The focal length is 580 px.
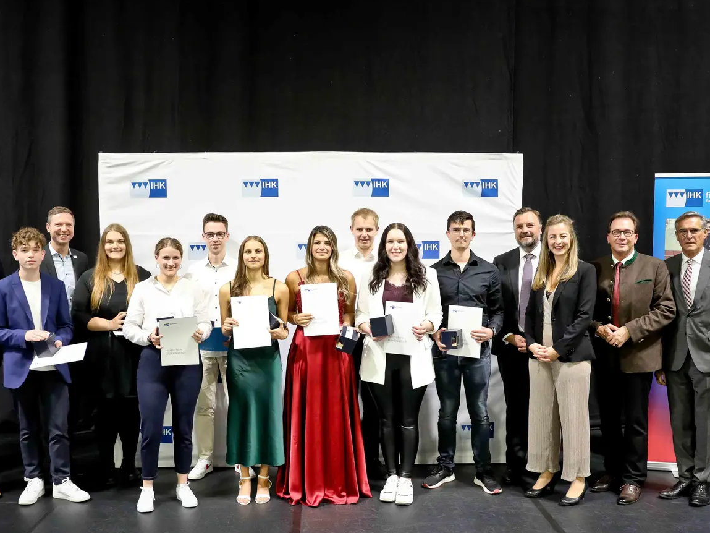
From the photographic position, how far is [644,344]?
12.3ft

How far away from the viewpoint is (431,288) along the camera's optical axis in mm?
3583

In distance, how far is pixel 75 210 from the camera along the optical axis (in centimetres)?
521

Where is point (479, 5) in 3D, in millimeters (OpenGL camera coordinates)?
(1120, 2368, -5378)

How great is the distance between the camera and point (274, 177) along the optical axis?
4.49 m

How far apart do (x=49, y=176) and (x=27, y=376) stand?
2312 millimetres

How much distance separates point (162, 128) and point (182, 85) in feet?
1.43

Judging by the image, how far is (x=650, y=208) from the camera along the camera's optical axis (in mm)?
5509

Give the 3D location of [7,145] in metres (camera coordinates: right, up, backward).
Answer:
(-3.10, 1.08, -5.05)

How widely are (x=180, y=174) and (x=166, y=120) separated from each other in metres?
1.08

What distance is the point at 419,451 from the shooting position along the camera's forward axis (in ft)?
14.7

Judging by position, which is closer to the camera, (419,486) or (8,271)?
(419,486)

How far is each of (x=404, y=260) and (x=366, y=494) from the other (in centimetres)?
150

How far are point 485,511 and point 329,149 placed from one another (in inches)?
130

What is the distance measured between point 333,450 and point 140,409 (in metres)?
1.20

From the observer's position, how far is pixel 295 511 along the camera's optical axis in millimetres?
3465

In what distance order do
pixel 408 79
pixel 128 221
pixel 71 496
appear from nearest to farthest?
pixel 71 496 → pixel 128 221 → pixel 408 79

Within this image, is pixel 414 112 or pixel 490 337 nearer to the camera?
pixel 490 337

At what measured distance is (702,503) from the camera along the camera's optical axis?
3702 millimetres

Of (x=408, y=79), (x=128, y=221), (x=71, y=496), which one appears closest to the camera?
(x=71, y=496)

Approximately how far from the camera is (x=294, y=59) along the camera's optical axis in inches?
211

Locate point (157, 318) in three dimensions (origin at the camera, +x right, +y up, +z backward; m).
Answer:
(-1.18, -0.31, -3.42)

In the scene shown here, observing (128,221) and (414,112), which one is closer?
(128,221)
